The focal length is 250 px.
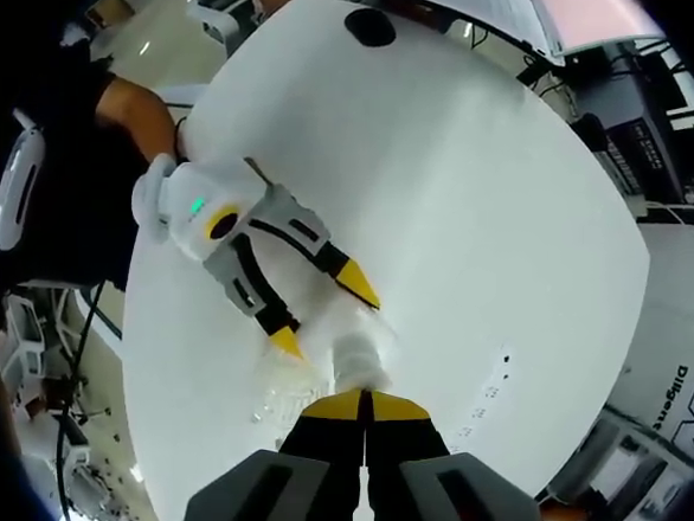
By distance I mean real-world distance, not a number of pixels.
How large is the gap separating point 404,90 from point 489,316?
338 mm

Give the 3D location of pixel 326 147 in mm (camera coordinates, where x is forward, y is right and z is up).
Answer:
(281, -26, 138)

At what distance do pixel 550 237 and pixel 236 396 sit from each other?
534 millimetres

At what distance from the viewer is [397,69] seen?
0.280 meters

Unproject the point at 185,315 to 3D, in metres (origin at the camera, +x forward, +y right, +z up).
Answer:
(0.278, -0.218, -0.070)

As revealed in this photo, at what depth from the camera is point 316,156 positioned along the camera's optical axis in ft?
0.921

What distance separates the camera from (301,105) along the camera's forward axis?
276mm

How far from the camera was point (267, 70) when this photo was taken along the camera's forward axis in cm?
27.1

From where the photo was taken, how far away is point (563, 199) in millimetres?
303

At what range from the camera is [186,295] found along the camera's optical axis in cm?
27.8

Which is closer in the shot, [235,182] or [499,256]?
[235,182]

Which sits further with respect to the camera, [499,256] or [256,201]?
[499,256]

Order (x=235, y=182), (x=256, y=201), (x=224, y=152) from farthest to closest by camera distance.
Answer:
1. (x=224, y=152)
2. (x=256, y=201)
3. (x=235, y=182)

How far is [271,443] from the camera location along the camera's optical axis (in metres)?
0.290

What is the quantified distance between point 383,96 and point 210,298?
34.7 centimetres

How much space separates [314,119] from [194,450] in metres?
0.561

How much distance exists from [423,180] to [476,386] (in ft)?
1.006

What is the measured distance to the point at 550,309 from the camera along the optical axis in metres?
0.308

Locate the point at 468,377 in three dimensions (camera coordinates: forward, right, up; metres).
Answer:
(0.303, 0.176, -0.168)

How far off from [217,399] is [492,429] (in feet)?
1.507

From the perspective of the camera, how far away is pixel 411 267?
0.291m

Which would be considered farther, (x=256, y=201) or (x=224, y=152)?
(x=224, y=152)

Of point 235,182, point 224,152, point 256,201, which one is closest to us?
point 235,182
